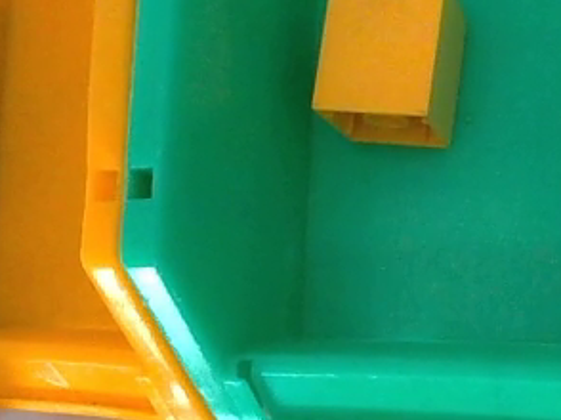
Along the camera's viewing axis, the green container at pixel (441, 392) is 7 inches out.
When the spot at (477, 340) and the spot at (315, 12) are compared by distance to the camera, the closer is the spot at (477, 340).
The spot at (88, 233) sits 7 inches from the camera.
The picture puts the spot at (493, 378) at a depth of 6 inches.
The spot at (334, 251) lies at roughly 9 inches from the camera.
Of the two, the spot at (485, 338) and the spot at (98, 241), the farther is the spot at (485, 338).
